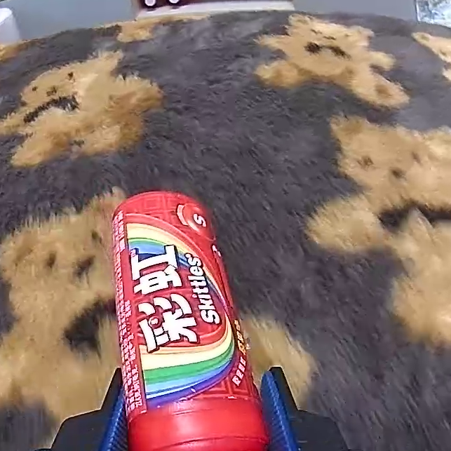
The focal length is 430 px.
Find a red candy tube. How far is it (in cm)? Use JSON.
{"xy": [196, 428], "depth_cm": 9.2}
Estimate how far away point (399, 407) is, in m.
0.11
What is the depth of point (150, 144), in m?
0.20
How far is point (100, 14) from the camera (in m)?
1.18
